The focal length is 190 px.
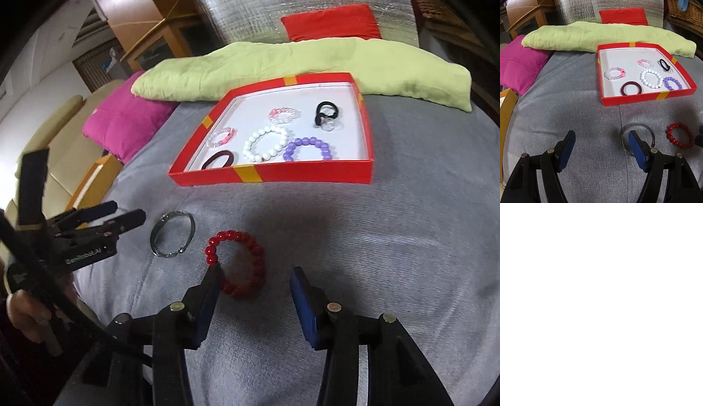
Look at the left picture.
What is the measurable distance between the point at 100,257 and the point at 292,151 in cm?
22.7

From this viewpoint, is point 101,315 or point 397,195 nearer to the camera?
point 397,195

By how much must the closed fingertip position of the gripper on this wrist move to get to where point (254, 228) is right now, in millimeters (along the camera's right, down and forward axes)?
(0, -29, 51)

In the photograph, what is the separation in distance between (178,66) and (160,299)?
564 mm

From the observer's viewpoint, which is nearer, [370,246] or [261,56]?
[370,246]

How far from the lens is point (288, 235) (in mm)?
164

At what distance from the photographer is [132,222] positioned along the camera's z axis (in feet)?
0.567

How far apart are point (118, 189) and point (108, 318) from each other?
0.307 metres

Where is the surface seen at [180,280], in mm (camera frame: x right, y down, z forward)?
(-75, 61, 180)

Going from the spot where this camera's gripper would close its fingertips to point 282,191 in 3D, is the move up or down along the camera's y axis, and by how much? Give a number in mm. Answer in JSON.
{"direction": "up", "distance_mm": 66}

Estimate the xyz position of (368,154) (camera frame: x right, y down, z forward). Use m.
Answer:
(0.119, -0.069, 0.165)

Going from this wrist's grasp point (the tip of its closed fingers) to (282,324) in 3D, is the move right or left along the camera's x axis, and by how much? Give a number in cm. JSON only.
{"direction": "right", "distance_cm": 2.1}

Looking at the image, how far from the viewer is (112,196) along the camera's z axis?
383 millimetres

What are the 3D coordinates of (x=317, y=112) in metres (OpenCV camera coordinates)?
(0.091, -0.154, 0.231)

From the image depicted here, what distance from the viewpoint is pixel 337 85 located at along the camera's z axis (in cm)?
27.5

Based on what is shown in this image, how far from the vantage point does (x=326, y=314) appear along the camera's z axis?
0.239 ft

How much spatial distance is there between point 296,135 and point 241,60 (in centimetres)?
27.9

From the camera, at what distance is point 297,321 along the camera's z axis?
12.3cm

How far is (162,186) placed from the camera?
0.294 metres

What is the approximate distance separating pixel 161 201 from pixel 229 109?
0.797ft

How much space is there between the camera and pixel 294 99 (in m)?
0.289

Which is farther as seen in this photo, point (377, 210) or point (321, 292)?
point (377, 210)

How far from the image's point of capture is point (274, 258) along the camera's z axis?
0.515ft

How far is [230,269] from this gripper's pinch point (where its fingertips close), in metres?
0.043

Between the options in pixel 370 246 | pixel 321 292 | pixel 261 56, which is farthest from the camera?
pixel 261 56

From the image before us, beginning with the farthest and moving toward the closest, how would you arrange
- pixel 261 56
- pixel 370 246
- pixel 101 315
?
pixel 261 56 → pixel 101 315 → pixel 370 246

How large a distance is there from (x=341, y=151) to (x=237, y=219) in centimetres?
13.7
